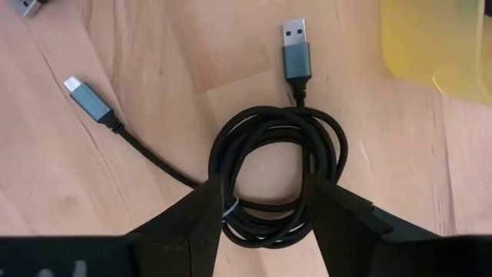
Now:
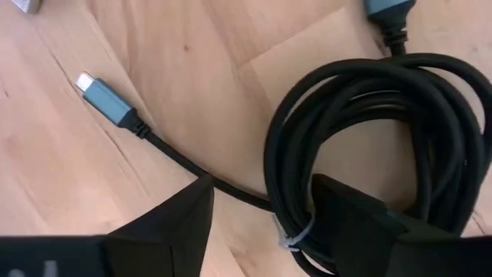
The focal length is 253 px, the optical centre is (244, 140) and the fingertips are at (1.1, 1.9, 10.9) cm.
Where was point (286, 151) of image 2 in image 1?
[224, 157]
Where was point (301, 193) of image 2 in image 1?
[231, 185]
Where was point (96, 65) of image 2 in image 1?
[83, 71]
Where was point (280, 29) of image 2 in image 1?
[230, 74]
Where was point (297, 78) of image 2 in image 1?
[237, 109]
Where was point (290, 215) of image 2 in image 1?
[221, 199]
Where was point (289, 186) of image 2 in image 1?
[224, 180]
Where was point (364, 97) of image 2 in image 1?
[276, 127]
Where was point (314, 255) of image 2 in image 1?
[236, 226]
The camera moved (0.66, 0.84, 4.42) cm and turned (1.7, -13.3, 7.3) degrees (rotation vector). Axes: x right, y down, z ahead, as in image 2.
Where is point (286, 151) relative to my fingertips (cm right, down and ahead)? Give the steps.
In image 1: (224, 157)
Lens distortion: small, but there's too little parallax to triangulate reliably
Depth by eye ≈ 9.4 cm
Right of the camera = (x - centre x) · depth / focal length = (286 - 244) · 9.4 / 253 = 1.6 cm
Down from the camera = (y - centre y) · depth / focal length = (151 - 140) · 9.4 / 253 = 0.4 cm
From the fingertips = (right, down, depth) - fingertips = (1.6, 0.4, 9.4) - (1.1, 1.9, 10.9) = (0.5, -1.5, -1.5) cm
Between the fingers? no
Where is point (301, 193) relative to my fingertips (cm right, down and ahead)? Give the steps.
In image 1: (231, 185)
Lens distortion: small
Without the rotation = (231, 185) rotated by (-1.7, 13.3, -7.3) degrees = (297, 191)
Parallax in x = 297 - 301 = -4 px, too small to triangulate
Depth by eye ≈ 9.8 cm
Right of the camera = (x - centre x) · depth / focal length = (301 - 244) · 9.8 / 253 = 2.2 cm
Down from the camera = (y - centre y) · depth / focal length = (193 - 140) · 9.8 / 253 = 2.1 cm
From the fingertips = (right, down, depth) - fingertips = (2.2, 2.1, 9.8) - (1.1, 1.9, 10.9) = (1.1, 0.2, -1.1) cm
Between the fingers? yes
